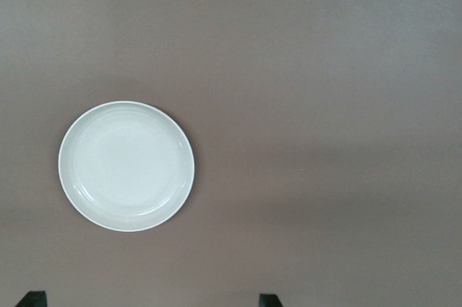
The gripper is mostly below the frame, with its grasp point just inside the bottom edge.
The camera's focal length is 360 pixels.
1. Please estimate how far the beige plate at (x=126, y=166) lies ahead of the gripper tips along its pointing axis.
Roughly 38.9 centimeters.
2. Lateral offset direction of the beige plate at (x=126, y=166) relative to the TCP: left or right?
Left, no doubt.
